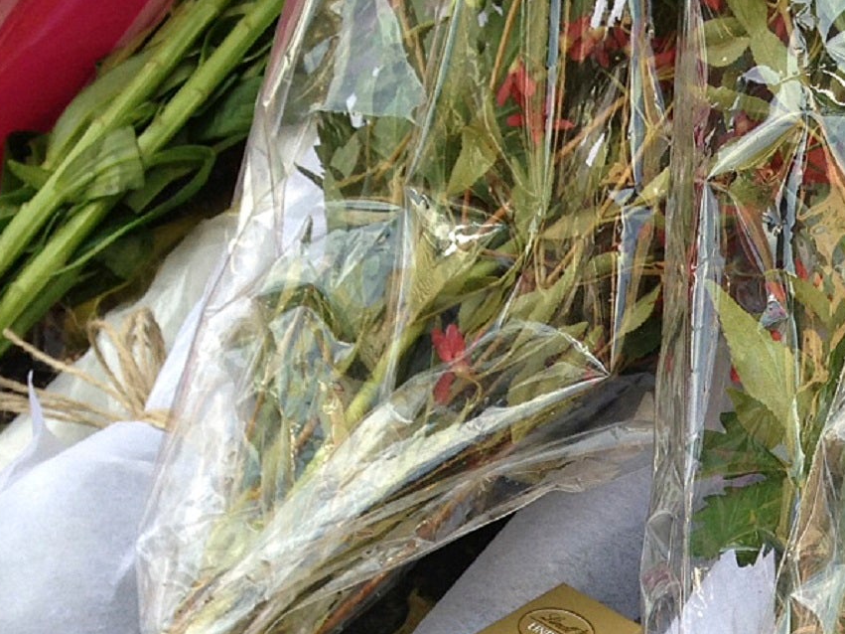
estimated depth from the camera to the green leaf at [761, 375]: 71.9 centimetres
